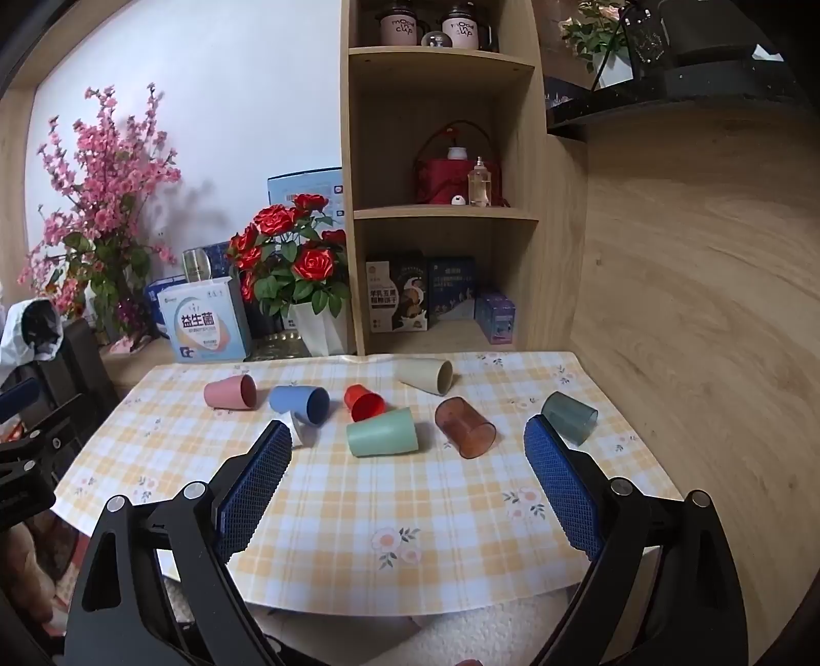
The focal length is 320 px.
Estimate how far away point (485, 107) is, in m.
0.766
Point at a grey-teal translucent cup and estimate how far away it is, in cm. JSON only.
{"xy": [570, 417], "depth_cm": 47.3}
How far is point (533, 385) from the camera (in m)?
0.648
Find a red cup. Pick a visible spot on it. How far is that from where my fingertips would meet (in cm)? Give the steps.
Where the fingertips would meet: pixel (406, 428), depth ≈ 12.9 cm
Red cup: pixel (363, 403), depth ≈ 55.1 cm
Ahead = object depth - fingertip depth = 55.1 - 12.9 = 42.2 cm
Right of the fingertips ≈ -7.4 cm
Down from the fingertips ≈ 7.4 cm
Straight-line distance = sqrt(ahead^2 + right^2 + down^2) = sqrt(42.2^2 + (-7.4)^2 + 7.4^2) = 43.5 cm
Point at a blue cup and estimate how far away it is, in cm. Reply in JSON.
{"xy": [308, 403], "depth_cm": 54.6}
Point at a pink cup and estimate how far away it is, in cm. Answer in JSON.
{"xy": [234, 392], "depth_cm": 54.7}
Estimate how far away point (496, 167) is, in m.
0.767
